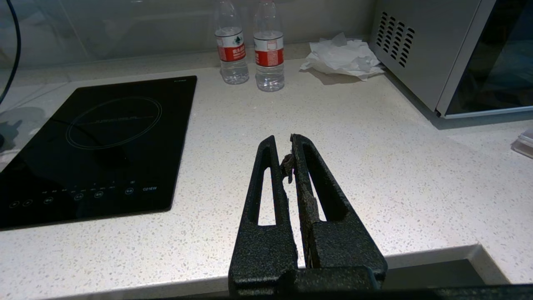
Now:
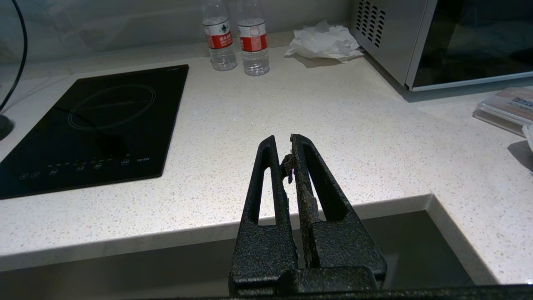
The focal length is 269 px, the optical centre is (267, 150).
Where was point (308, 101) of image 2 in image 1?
[329, 123]
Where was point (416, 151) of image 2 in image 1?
[454, 189]
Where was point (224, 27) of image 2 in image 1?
[238, 39]
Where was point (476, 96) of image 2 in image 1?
[512, 125]
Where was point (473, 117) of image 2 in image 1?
[512, 150]
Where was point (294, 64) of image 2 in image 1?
[309, 80]
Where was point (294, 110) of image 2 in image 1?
[314, 134]
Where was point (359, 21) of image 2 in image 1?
[381, 37]
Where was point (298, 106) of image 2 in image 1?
[318, 129]
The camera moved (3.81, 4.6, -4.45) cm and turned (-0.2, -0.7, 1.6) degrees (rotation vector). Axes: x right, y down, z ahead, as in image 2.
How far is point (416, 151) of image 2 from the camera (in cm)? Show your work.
Match in image 1: (454, 189)
Lens distortion: small
Corrected for the turn = (454, 189) rotated by (0.2, 0.7, -1.6) degrees = (460, 183)
Parallax in x = 460 − 416 = 44 px
Pixels from centre = 460 − 267 = 193 px
Depth = (focal length × move right − pixels from centre × move ahead) / parallax = (269 × 3.81 − 193 × (-4.45)) / 44 = (1024.89 − (-858.85)) / 44 = 1883.74 / 44 = 42.8 cm
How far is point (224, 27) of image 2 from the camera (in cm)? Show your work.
Match in image 1: (238, 39)
Lens distortion: small
Corrected for the turn = (238, 39) rotated by (0.2, 0.7, -1.6) degrees = (238, 39)
Parallax in x = 238 − 224 = 14 px
Pixels from centre = 238 − 267 = -29 px
Depth = (focal length × move right − pixels from centre × move ahead) / parallax = (269 × 3.81 − (-29) × (-4.45)) / 14 = (1024.89 − 129.05) / 14 = 895.84 / 14 = 64.0 cm
